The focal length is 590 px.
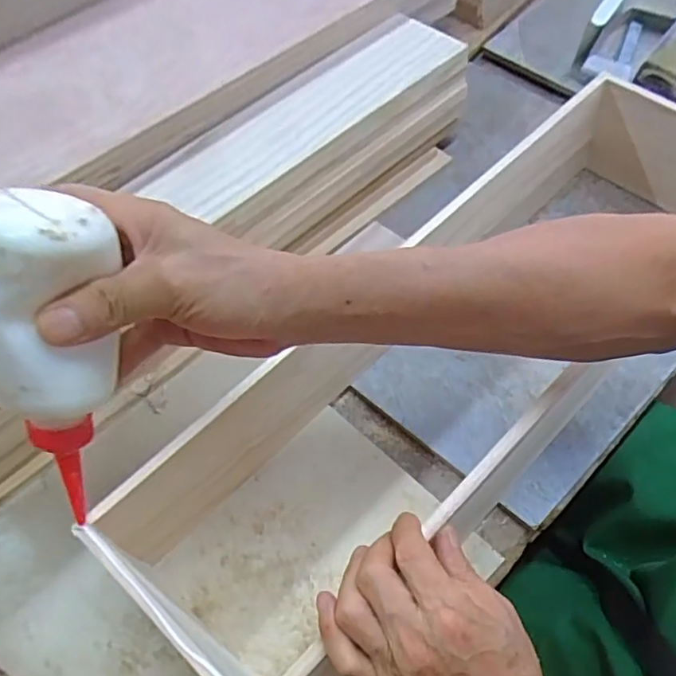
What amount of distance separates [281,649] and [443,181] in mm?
471

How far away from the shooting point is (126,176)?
51.8cm

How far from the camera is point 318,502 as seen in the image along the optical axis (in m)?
0.440

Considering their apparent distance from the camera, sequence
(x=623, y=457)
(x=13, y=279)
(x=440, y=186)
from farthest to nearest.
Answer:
(x=440, y=186), (x=623, y=457), (x=13, y=279)

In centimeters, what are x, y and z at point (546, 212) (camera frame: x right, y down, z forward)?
(20.3, -11.4, 58.5)

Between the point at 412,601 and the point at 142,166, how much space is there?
39.4 centimetres

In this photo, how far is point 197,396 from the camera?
517 millimetres

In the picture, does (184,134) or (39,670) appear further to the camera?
(184,134)

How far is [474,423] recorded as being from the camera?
0.460 m

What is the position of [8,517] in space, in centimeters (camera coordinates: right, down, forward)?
(-24.5, 14.1, 46.5)

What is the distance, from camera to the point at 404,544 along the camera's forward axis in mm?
302

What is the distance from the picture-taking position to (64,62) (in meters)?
0.597

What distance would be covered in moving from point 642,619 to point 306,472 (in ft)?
0.934

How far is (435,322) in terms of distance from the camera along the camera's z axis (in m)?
0.322

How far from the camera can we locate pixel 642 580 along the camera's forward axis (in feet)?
1.382

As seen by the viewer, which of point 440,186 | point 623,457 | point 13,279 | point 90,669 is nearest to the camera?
point 13,279

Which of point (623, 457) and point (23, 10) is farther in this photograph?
point (23, 10)

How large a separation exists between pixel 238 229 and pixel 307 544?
256 millimetres

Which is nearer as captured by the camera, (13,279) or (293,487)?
(13,279)

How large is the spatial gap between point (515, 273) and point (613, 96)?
0.350 meters

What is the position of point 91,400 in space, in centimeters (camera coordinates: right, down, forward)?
(-11.8, 3.5, 31.1)

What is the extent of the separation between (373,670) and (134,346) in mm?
214

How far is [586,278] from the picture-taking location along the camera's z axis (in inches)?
12.04
